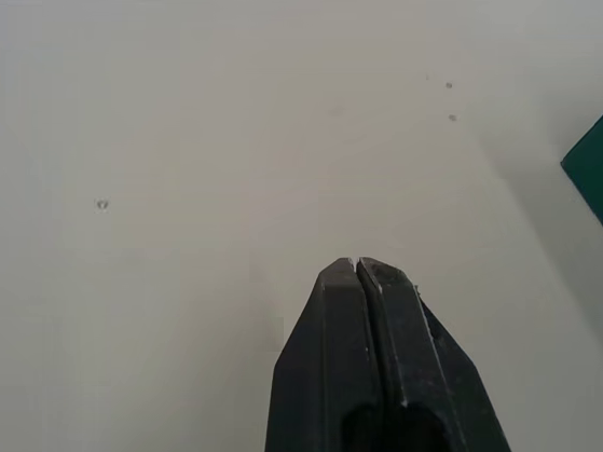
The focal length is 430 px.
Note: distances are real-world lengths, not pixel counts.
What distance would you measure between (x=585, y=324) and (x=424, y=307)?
10.3 centimetres

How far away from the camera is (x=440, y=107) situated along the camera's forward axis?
0.660 ft

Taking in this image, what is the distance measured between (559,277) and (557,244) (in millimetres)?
16

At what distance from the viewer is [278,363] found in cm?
7.0

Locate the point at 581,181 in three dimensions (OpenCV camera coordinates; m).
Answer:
(0.119, -0.019, 0.174)

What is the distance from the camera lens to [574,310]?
14.8cm

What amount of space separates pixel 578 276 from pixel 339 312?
13.5cm

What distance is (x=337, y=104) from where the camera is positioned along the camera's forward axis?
0.194 meters

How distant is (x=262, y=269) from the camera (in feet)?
0.457

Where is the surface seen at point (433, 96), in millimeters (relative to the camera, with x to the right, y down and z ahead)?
(64, -63, 205)

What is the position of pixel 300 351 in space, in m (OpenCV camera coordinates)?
(0.000, 0.019, 0.065)

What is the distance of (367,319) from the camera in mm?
67

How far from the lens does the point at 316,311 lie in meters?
0.069

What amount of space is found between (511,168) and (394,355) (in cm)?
15.4

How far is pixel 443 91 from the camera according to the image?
208 millimetres

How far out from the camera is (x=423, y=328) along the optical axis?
0.066 meters
